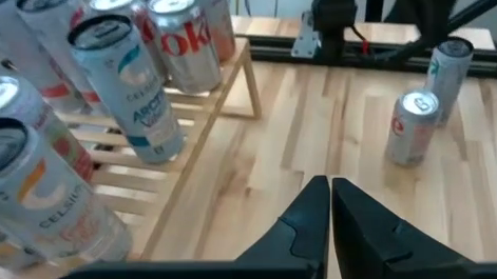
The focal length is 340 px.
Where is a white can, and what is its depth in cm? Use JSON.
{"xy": [22, 187], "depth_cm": 20.8}
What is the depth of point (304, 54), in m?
0.75
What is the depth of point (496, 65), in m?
0.69
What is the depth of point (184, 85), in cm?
44.2
